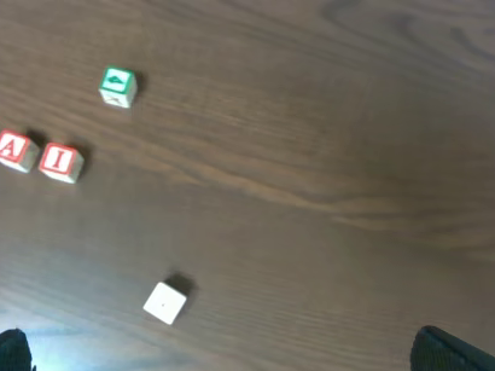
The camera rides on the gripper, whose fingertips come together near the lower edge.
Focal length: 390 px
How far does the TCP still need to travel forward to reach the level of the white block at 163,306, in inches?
9.3
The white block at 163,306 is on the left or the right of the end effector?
left
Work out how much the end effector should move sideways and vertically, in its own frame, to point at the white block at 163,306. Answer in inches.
2.0 to the left and 6.5 down
